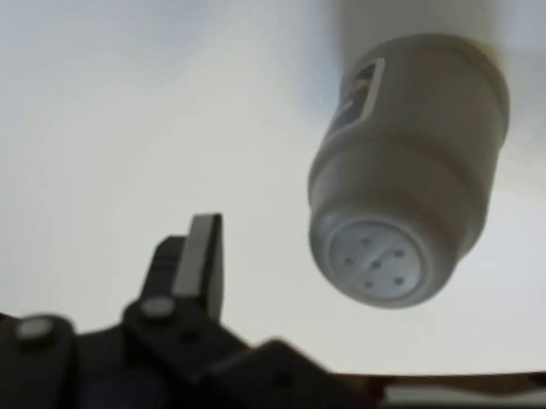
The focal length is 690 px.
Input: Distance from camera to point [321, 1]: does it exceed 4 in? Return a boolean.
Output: true
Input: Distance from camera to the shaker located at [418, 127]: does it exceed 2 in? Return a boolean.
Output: true
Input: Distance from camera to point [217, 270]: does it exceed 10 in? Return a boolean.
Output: false
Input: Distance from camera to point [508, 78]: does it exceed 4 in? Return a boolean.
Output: true
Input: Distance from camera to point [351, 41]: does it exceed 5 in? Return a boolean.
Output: true
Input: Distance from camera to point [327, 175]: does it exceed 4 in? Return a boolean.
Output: true
